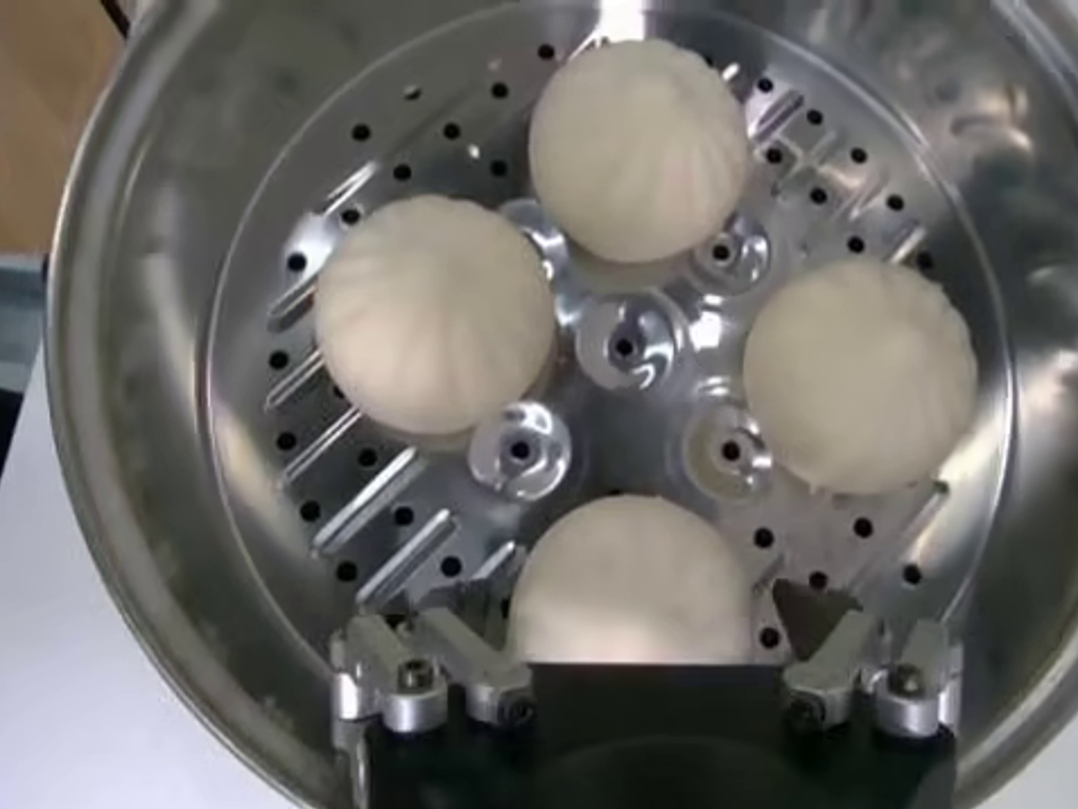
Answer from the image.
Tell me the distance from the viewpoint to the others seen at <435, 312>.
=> Approx. 8.3 inches
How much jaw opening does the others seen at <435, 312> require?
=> Approx. 2.8 inches
